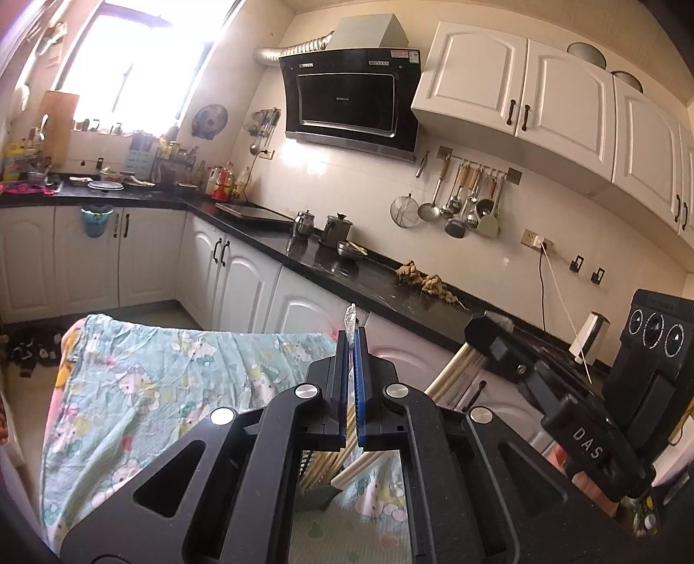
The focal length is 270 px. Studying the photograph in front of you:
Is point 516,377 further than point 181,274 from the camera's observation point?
No

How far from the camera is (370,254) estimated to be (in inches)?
55.14

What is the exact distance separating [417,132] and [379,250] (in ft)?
2.106

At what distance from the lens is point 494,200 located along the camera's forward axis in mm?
1079

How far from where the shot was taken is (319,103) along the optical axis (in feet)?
4.274

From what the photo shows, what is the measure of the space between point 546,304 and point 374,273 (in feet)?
2.795

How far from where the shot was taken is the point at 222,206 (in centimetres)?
129.8

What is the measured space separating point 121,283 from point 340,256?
1.242m

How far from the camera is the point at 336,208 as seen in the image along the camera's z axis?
1498 mm

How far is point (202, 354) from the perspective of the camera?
54.5 centimetres

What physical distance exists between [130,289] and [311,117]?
1475mm

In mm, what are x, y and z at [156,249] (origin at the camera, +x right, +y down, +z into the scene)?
(-1084, -154, 1240)

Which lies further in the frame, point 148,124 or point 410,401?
point 148,124

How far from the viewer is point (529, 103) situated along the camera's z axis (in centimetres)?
69.7

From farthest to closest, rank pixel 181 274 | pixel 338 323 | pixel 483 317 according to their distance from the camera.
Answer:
pixel 181 274, pixel 338 323, pixel 483 317

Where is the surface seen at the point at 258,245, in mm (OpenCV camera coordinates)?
(-355, -127, 1033)

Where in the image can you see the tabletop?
(143, 382)

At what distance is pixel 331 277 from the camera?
88.3 centimetres
